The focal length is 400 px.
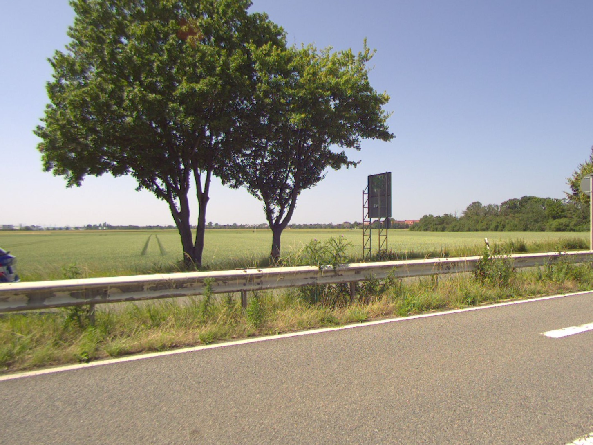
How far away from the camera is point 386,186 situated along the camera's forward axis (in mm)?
20602

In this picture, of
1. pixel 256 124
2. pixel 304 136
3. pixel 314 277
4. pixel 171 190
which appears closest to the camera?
pixel 314 277

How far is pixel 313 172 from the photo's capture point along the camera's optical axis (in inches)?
834

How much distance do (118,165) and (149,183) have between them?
2316mm

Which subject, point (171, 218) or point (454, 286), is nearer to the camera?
point (454, 286)

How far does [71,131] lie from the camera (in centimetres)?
1651

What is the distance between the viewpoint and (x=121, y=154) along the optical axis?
60.5 feet

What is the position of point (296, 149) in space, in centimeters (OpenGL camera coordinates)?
(-1, 361, -2071)

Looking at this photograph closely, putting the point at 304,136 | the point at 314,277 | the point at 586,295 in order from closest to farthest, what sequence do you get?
the point at 314,277 < the point at 586,295 < the point at 304,136

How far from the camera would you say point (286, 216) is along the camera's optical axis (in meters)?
20.7

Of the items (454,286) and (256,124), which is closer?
(454,286)

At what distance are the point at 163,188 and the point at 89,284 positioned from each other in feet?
48.0

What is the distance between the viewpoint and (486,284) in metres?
7.89

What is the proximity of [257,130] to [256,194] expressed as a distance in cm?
345

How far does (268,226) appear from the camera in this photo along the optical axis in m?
20.5

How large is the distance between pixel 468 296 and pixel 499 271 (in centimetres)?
154

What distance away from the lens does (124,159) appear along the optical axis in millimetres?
18766

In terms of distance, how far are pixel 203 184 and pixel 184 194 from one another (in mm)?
1176

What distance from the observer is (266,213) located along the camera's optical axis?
20.2 meters

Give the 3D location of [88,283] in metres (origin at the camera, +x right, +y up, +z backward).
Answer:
(-2.52, -0.71, -5.10)

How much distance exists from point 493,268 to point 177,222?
50.6 feet

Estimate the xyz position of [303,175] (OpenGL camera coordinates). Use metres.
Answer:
(0.35, 2.33, -20.86)

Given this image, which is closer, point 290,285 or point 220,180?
point 290,285
